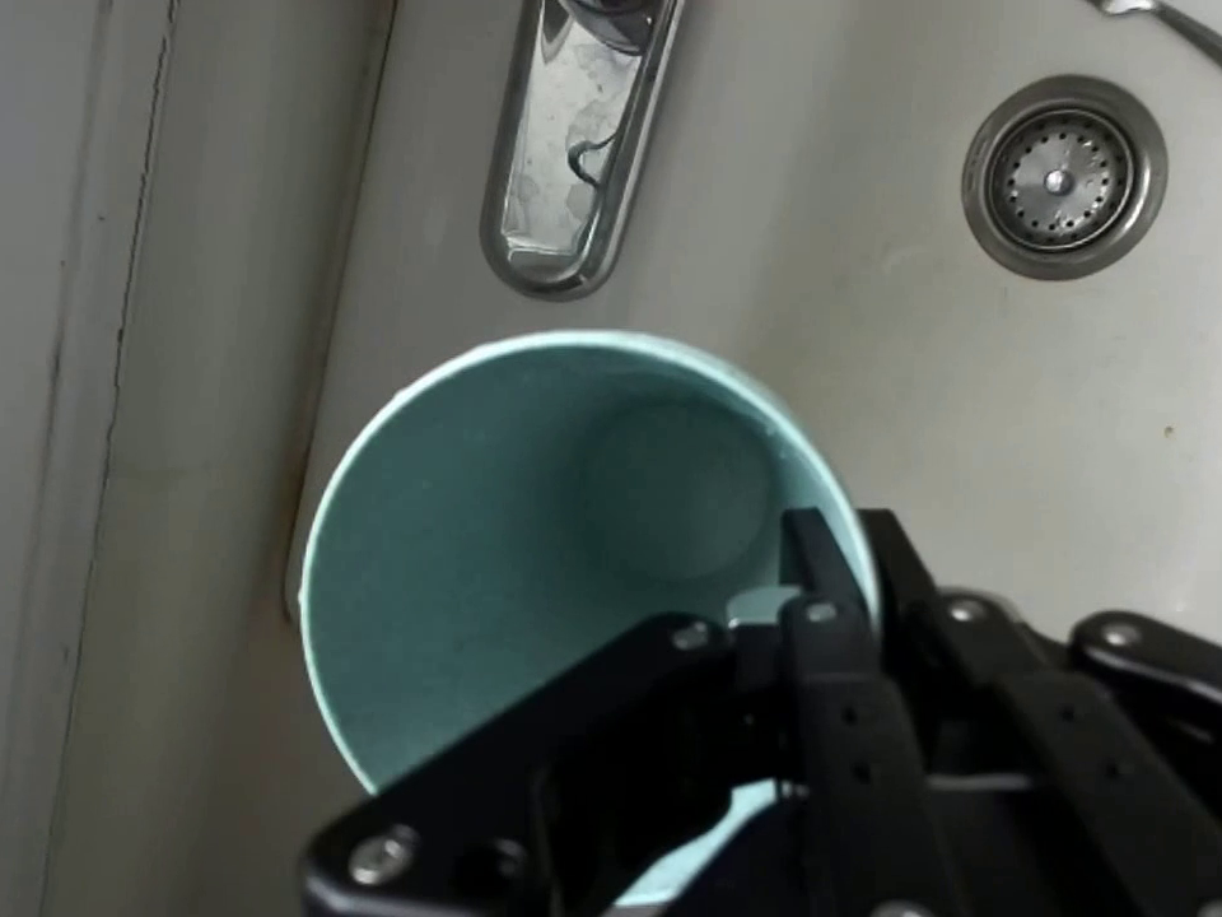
**in the photo, does the drain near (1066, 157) have to go down or up to get to the pale teal cup?**
down

**The pale teal cup is fixed in place; which horizontal direction should the drain be shifted to reach it?**
left

**Measured from the camera, is the pale teal cup closer or farther than the drain?**
closer

**Looking at the gripper camera image, is the drain narrower than 20 centimeters? (yes/no)**
yes

